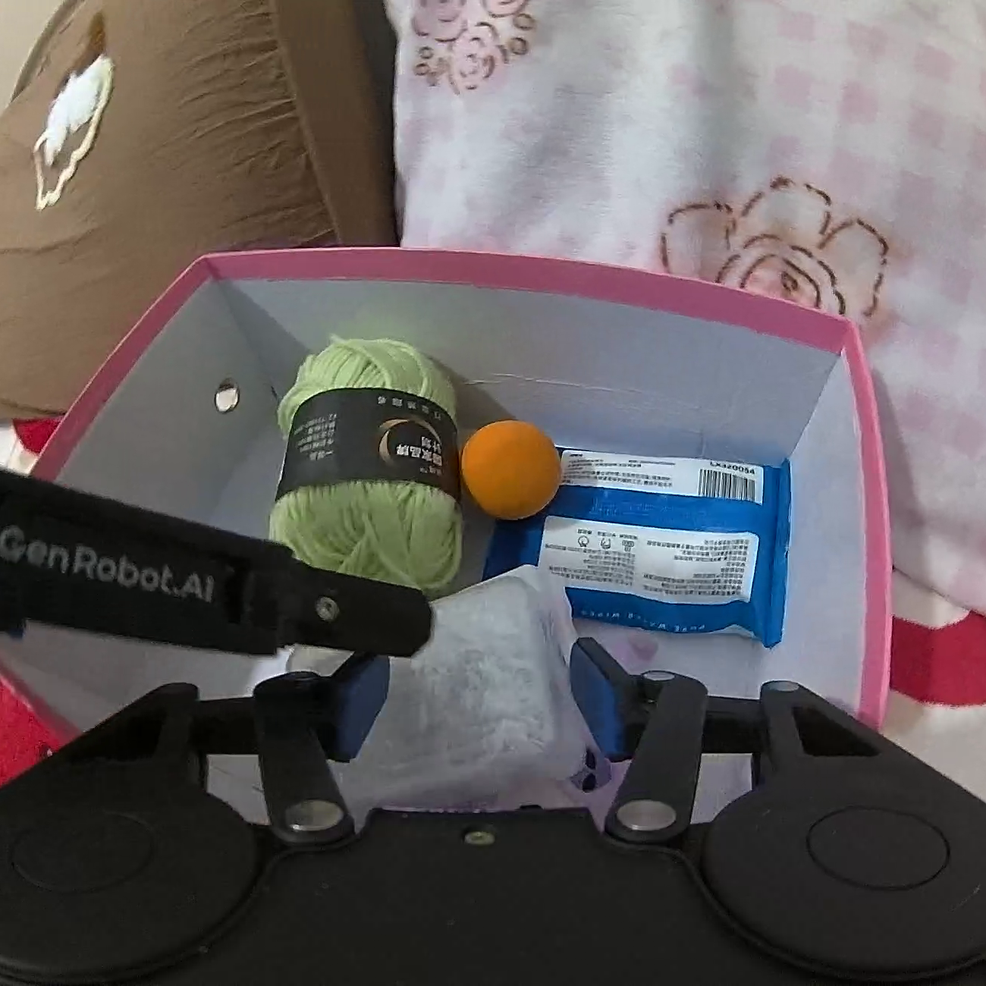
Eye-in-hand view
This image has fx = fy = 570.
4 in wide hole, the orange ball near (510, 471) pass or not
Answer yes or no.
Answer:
Yes.
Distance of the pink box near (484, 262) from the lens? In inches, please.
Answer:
6.7 in.
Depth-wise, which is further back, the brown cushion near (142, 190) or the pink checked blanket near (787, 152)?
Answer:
The brown cushion.
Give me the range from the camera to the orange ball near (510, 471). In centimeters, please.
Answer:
19.2 cm.
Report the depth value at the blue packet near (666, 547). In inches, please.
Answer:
7.6 in.
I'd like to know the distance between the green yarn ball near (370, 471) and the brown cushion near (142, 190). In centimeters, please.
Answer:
20.6 cm.
